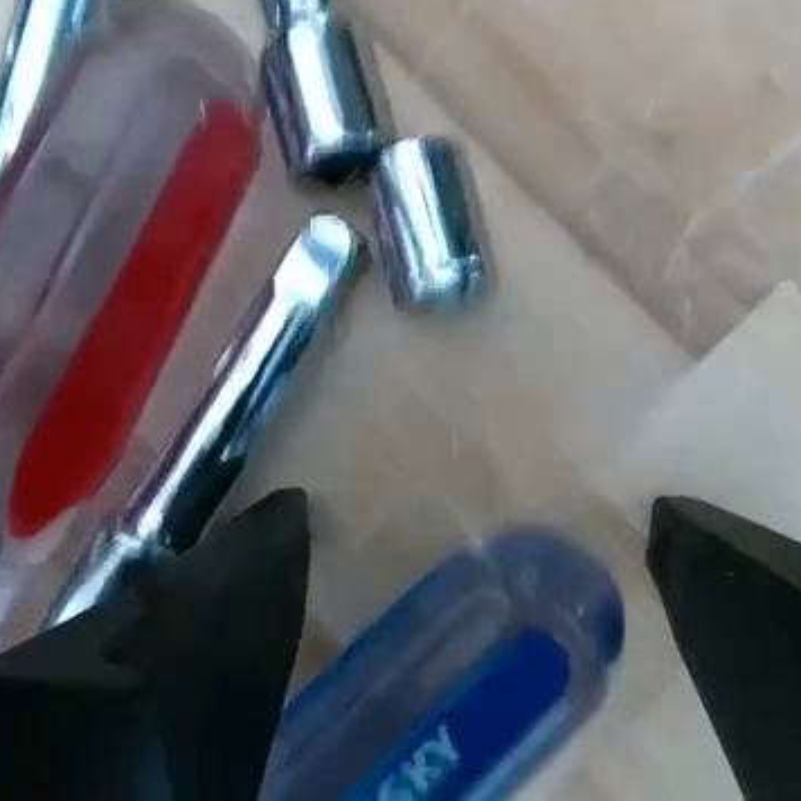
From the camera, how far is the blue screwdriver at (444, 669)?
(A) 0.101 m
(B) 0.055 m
A
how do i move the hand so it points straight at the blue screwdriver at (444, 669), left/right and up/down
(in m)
0.007 m to the left, then 0.015 m down
